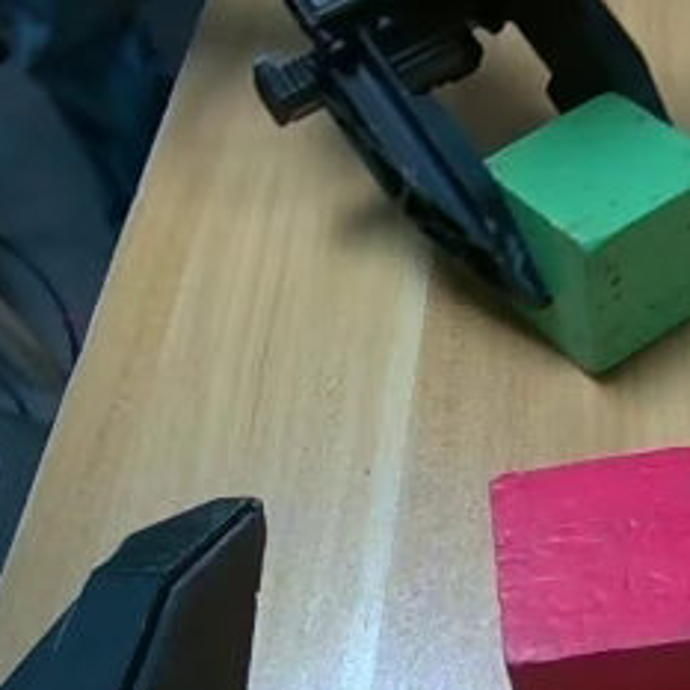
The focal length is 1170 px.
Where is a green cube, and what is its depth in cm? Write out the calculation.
Position in the image: (617, 196)
Edges: (554, 122), (676, 325)
Span in pixels = sqrt((676 - 554)^2 + (325 - 122)^2) = 237 px
Real span ≈ 5.3 cm
Distance from the camera = focal length * real span / span in pixels = 1170 * 5.3 / 237 = 26.2 cm
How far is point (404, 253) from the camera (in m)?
0.30
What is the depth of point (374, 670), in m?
0.23
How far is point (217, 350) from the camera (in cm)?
28.9
